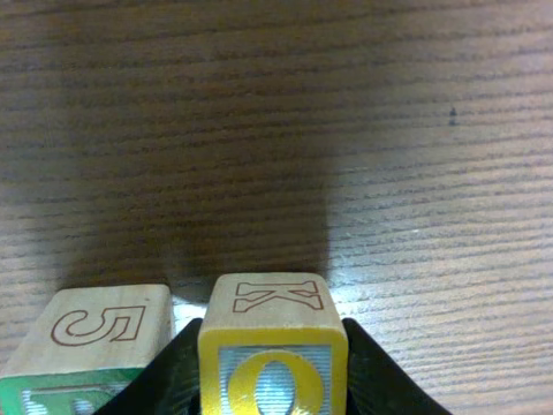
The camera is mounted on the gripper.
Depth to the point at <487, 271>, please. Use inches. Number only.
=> 4.5
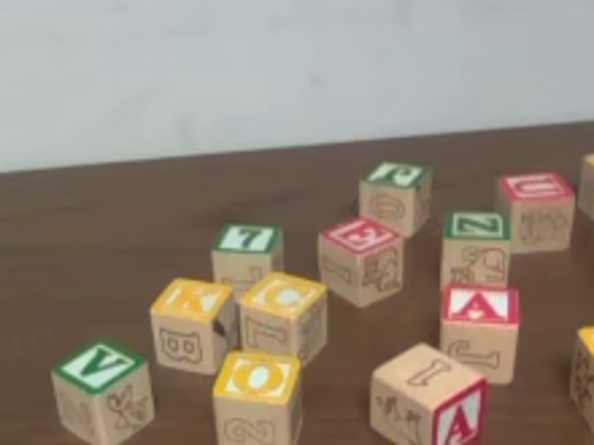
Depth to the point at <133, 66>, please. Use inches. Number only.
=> 23.4
